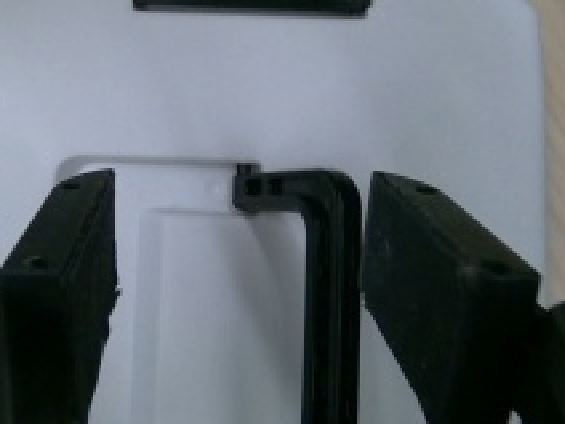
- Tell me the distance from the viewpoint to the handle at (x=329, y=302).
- Close to 12.2 centimeters.
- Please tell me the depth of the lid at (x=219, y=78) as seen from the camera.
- Approximately 16.7 centimeters.
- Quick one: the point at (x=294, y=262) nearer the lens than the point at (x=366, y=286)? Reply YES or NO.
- NO
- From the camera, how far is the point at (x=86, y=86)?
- Around 16.1 centimeters.
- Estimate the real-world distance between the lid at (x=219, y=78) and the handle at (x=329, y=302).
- The distance is about 7.8 centimeters.
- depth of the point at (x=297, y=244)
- That's 17.1 centimeters.
